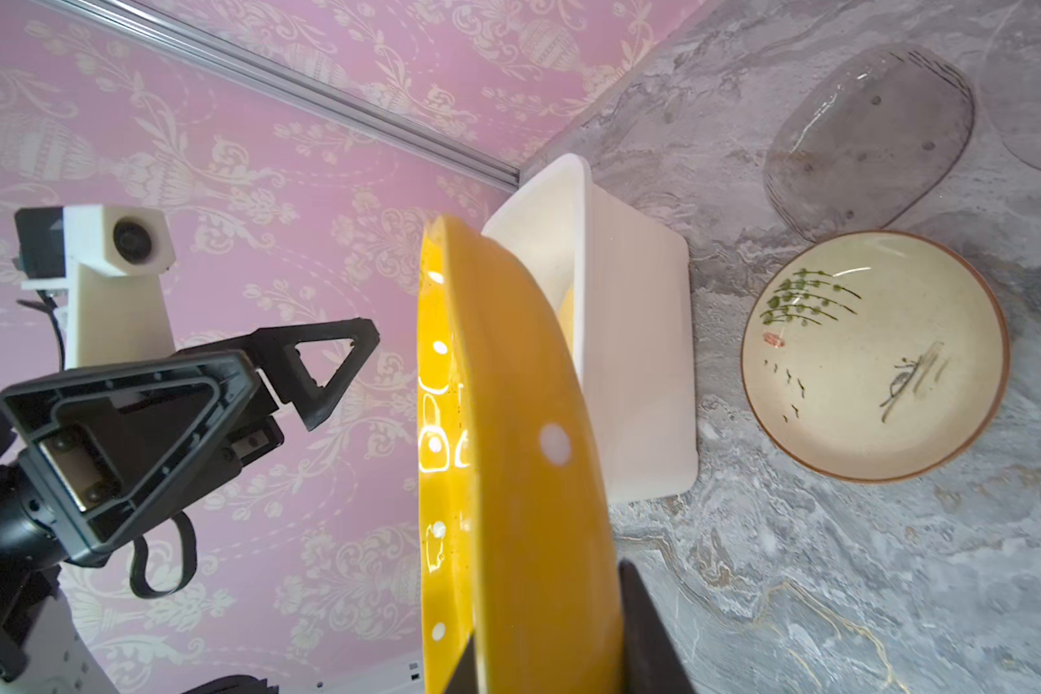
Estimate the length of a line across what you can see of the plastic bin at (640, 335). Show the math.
True size ~ 34.8 cm
Edges: (549, 164), (696, 476)
Size in pixels = sqrt((696 - 549)**2 + (476 - 164)**2) = 345 px
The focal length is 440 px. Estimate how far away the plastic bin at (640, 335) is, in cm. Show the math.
Depth = focal length * true size / size in pixels = 440 * 34.8 / 345 = 44.4 cm
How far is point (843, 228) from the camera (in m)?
0.381
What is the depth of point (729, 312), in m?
0.460
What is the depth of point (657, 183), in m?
0.579
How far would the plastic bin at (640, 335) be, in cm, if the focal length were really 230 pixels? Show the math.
Depth = focal length * true size / size in pixels = 230 * 34.8 / 345 = 23.2 cm
